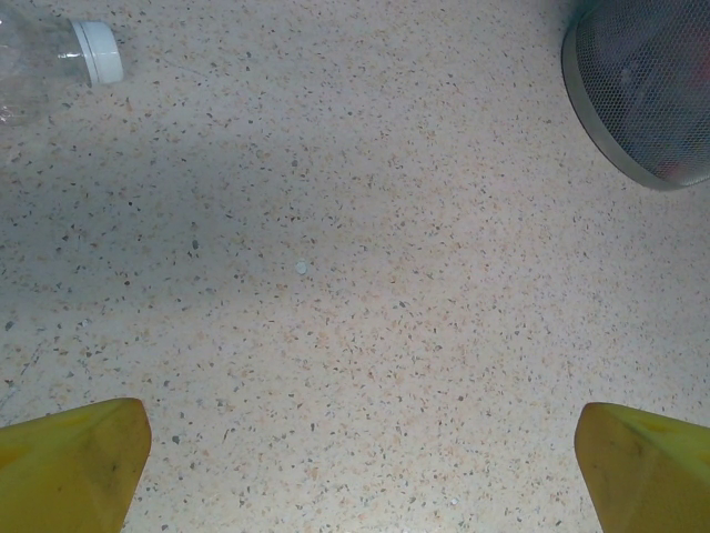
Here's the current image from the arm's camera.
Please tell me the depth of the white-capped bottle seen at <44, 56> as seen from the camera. approximately 243 mm
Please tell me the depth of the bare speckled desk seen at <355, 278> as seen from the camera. approximately 282 mm
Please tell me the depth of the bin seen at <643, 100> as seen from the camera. approximately 363 mm
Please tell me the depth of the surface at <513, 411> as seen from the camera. approximately 302 mm
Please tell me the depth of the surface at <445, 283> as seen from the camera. approximately 308 mm
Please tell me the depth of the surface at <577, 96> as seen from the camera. approximately 412 mm
